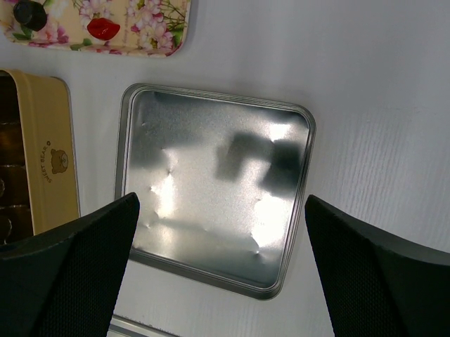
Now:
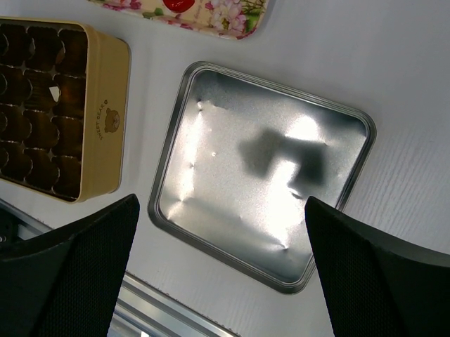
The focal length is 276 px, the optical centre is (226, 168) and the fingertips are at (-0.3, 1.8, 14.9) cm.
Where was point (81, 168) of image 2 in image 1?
[31, 216]
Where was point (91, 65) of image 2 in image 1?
[25, 109]
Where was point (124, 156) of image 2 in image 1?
[80, 194]
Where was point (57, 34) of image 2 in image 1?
out of view
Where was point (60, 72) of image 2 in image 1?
out of view
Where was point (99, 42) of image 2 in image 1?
[29, 84]
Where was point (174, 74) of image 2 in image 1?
[113, 101]
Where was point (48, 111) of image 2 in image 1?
out of view
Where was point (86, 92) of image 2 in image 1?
[24, 137]
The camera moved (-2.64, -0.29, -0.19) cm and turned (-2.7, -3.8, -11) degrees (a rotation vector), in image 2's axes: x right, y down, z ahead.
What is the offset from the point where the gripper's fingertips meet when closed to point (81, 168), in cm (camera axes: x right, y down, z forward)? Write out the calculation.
Match in image 1: (31, 216)
Lens distortion: small
With the camera's turn undone = (31, 216) rotated by (2.7, 3.8, 11) degrees = (54, 167)
Disparity in x = 54 - 81 = -27 px
Pixels from centre = 54 - 226 = -172 px
Depth = (focal length × move right - pixels from centre × move ahead) / disparity = (276 × (-2.64) - (-172) × (-0.19)) / (-27) = (-728.64 - 32.68) / (-27) = -761.32 / (-27) = 28.2 cm
Right of the camera = (x - centre x) × depth / focal length = (81 - 226) × 28.2 / 276 = -14.8 cm
Down from the camera = (y - centre y) × depth / focal length = (168 - 168) × 28.2 / 276 = 0.0 cm
From the fingertips = (right, down, depth) - fingertips = (-14.8, 0.0, 28.2) - (-0.3, 1.8, 14.9) = (-14.5, -1.8, 13.3) cm
Between the fingers? no
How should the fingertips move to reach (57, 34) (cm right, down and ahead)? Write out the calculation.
Match in image 1: out of view, so can't triangulate
Depth ≈ 27.1 cm
Right of the camera ≈ -16.8 cm
Down from the camera ≈ -13.3 cm
From the fingertips = (right, down, depth) - fingertips = (-16.8, -13.3, 27.1) - (-0.3, 1.8, 14.9) = (-16.5, -15.1, 12.2) cm
Between the fingers? no
